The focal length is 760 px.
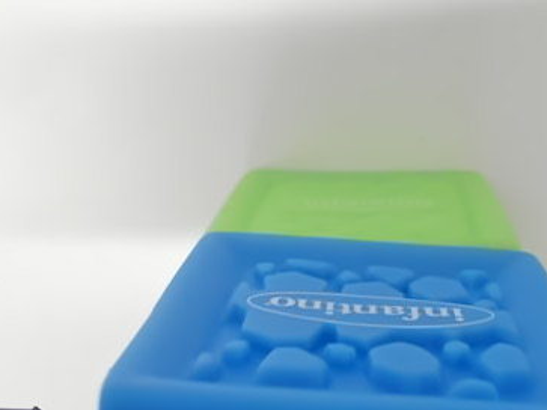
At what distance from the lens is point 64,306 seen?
19.2 centimetres

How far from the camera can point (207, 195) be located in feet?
0.591

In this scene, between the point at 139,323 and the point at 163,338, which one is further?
the point at 139,323

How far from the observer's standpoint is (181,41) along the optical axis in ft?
0.564

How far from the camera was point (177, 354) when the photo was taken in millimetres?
85

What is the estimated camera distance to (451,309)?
0.099m

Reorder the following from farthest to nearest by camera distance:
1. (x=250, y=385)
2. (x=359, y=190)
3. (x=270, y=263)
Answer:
1. (x=359, y=190)
2. (x=270, y=263)
3. (x=250, y=385)

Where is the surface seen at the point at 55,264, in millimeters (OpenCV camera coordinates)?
(-51, 14, 189)

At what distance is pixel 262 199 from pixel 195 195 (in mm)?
30

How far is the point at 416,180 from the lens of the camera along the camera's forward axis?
0.550 feet

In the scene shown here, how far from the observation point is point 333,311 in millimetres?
97

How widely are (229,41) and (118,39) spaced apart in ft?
0.079

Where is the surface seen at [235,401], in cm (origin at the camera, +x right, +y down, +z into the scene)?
(-0.4, 2.0, 7.7)

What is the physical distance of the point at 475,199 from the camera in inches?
6.07

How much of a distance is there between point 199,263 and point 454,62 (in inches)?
3.36

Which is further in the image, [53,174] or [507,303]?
[53,174]

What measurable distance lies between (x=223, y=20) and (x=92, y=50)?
0.030 meters

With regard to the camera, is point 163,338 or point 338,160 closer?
point 163,338

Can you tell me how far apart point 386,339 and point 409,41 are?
3.67 inches

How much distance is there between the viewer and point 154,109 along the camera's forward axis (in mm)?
177

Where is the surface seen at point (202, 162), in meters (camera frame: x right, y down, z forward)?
(-0.016, -0.010, 0.178)

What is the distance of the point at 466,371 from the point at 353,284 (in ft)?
0.087

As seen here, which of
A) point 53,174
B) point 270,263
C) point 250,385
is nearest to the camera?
point 250,385
